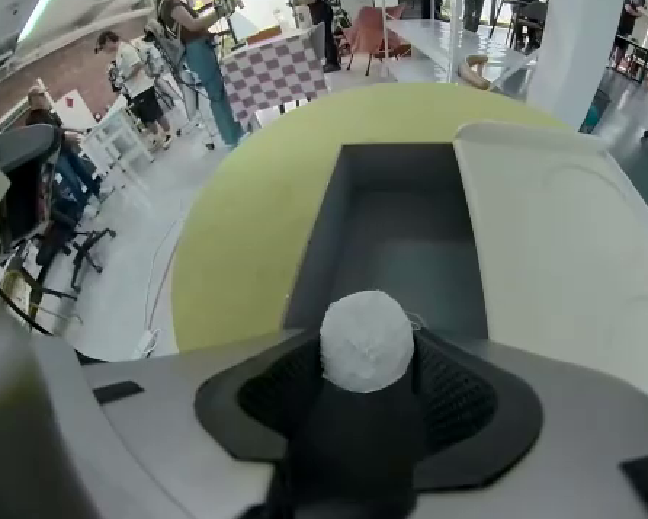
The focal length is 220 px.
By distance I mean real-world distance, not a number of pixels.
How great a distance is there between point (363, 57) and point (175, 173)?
3.383 meters

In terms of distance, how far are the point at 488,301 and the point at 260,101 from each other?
179.6 cm

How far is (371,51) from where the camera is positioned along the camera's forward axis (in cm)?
199.9

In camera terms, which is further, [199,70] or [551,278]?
[199,70]

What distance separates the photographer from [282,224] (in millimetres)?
242

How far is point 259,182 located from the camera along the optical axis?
0.290 meters

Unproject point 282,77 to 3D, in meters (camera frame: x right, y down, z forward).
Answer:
(-0.339, -1.212, 1.197)

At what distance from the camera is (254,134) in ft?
1.188

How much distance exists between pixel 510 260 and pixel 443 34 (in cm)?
203.2

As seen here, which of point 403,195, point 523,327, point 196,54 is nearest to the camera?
point 523,327

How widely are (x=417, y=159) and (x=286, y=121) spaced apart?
0.295 metres

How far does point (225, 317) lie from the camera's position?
20.6 centimetres

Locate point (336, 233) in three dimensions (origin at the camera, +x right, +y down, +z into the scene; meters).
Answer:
(0.011, -0.023, 0.195)

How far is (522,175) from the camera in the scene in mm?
106

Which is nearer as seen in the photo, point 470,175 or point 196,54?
point 470,175

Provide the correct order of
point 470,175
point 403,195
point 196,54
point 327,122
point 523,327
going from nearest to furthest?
point 523,327 → point 470,175 → point 403,195 → point 327,122 → point 196,54

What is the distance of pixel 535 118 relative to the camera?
22.3 centimetres

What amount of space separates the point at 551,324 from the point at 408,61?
3281mm

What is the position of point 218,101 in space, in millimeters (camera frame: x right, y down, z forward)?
(-961, -1286, 1525)

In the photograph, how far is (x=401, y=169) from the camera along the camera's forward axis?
182 mm

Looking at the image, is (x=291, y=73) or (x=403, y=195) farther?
(x=291, y=73)

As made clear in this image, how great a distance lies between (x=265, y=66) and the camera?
1.123 metres

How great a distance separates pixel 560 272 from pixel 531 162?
0.092 m
